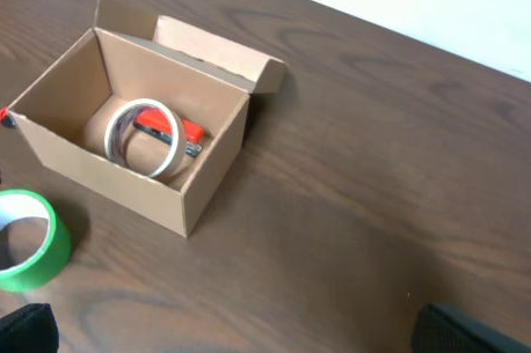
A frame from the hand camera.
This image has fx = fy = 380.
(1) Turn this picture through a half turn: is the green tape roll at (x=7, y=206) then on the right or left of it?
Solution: right
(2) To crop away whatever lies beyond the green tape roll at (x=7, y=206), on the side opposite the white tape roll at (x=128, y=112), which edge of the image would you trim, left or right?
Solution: left
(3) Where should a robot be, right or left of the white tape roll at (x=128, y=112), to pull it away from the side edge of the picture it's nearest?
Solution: right
